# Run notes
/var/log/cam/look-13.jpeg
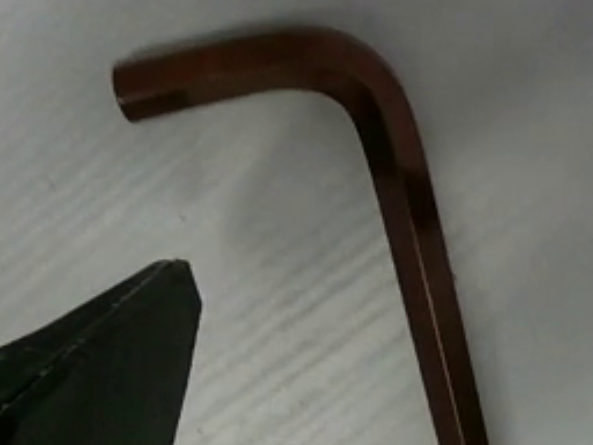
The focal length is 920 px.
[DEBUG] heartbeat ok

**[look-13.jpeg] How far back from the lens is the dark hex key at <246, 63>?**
approx. 15.4 centimetres

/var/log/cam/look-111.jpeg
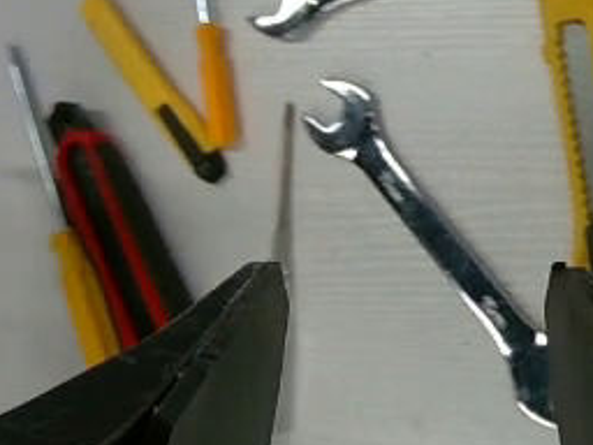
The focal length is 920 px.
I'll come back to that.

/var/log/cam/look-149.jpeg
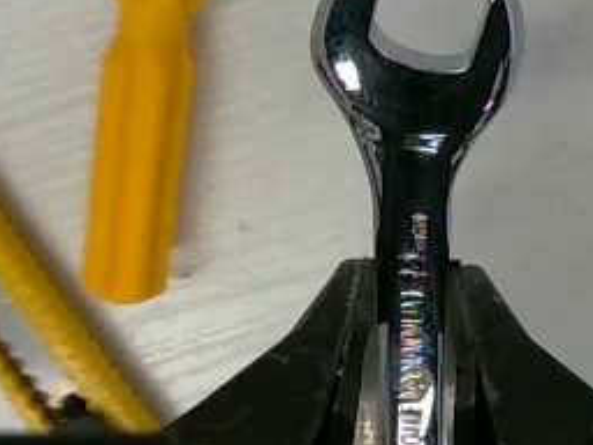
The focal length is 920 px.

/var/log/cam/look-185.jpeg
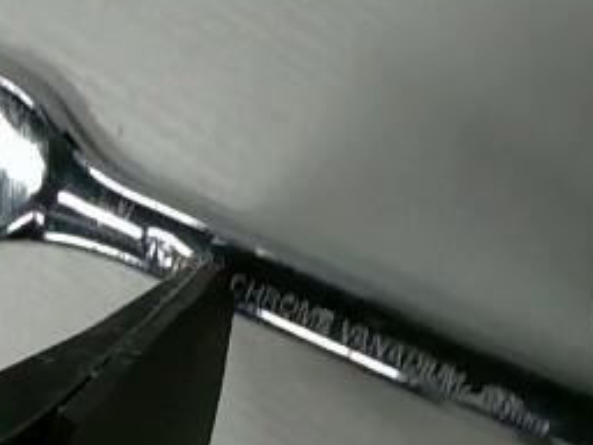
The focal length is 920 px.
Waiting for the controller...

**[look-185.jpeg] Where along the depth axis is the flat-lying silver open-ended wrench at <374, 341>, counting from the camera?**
approx. 15.4 centimetres

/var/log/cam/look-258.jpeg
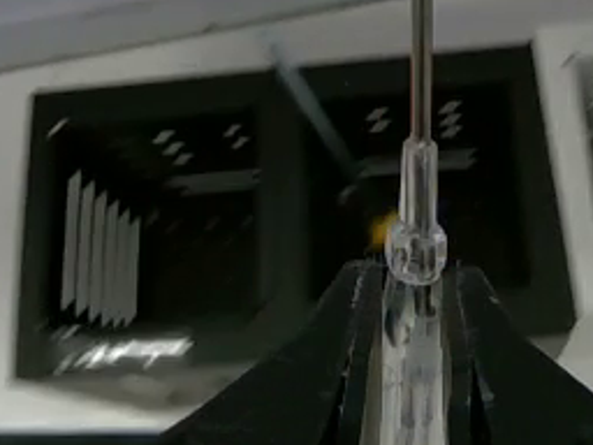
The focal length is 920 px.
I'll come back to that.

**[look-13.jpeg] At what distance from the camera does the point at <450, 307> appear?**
approx. 17.5 centimetres

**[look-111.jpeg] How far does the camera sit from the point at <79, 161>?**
approx. 40.0 centimetres

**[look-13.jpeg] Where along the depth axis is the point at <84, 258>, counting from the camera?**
approx. 17.3 centimetres

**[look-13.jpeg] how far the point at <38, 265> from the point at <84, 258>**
approx. 0.8 centimetres

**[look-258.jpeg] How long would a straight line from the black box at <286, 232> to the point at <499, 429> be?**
approx. 24.1 centimetres

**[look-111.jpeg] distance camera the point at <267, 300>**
approx. 14.2 centimetres

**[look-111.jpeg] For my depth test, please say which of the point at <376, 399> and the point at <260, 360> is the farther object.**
the point at <376, 399>

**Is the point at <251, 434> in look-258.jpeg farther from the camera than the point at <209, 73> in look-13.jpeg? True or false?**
false

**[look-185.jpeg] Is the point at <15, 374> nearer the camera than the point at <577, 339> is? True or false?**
true

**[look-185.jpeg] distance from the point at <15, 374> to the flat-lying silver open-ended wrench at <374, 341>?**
approx. 6.8 centimetres

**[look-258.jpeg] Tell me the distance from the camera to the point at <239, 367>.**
approx. 31.2 centimetres

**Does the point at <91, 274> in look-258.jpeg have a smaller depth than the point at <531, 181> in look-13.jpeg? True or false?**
false

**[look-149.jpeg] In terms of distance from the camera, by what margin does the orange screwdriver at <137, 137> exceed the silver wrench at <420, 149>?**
approx. 4.9 centimetres

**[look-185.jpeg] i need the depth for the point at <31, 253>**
approx. 16.7 centimetres

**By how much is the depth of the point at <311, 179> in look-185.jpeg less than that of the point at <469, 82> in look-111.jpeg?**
17.9 centimetres

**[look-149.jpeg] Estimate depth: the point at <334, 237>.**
approx. 19.6 centimetres

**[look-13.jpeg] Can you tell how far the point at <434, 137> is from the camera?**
approx. 16.1 centimetres

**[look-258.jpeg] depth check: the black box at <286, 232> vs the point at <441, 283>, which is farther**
the black box at <286, 232>

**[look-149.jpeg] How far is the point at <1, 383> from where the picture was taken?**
approx. 20.9 centimetres

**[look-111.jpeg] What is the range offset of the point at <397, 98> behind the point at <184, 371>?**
approx. 24.3 centimetres

